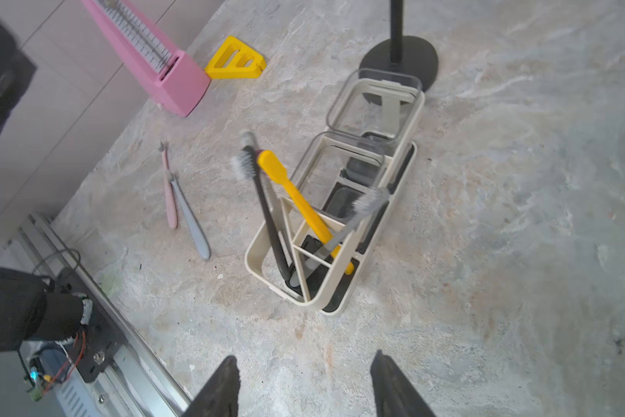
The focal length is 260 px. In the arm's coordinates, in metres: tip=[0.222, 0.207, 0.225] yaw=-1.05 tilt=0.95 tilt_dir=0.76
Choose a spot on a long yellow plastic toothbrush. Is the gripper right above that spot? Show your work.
Long yellow plastic toothbrush: pixel (269, 162)
Spot straight below the gripper: (370, 357)
Offset right in the picture ~ -0.039 m
Offset up in the picture ~ 0.115 m
Picture right, in the arm's axes = (cos(yaw), sin(yaw)) = (cos(-1.05), sin(-1.05)) = (0.498, -0.867)
Picture up, in the arm's axes = (-sin(yaw), cos(yaw)) = (0.867, 0.498)
Move = offset right * picture right + offset up * picture up = -0.039 * (0.498, -0.867) + 0.115 * (0.867, 0.498) = (0.080, 0.091) m
New position = tip + move = (0.222, 0.207) + (0.080, 0.091) = (0.302, 0.298) m
Length of the move = sqrt(0.080**2 + 0.091**2) = 0.121 m
Lined up (within 0.02 m)? 0.121 >= 0.02, so no
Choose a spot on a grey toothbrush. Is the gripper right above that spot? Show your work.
Grey toothbrush: pixel (196, 233)
Spot straight below the gripper: (370, 357)
Offset right in the picture ~ -0.250 m
Offset up in the picture ~ 0.159 m
Picture right, in the arm's axes = (cos(yaw), sin(yaw)) = (cos(-1.05), sin(-1.05)) = (0.498, -0.867)
Picture up, in the arm's axes = (-sin(yaw), cos(yaw)) = (0.867, 0.498)
Move = offset right * picture right + offset up * picture up = -0.250 * (0.498, -0.867) + 0.159 * (0.867, 0.498) = (0.013, 0.296) m
New position = tip + move = (0.222, 0.207) + (0.013, 0.296) = (0.235, 0.503) m
Length of the move = sqrt(0.013**2 + 0.296**2) = 0.296 m
Lined up (within 0.02 m)? 0.296 >= 0.02, so no
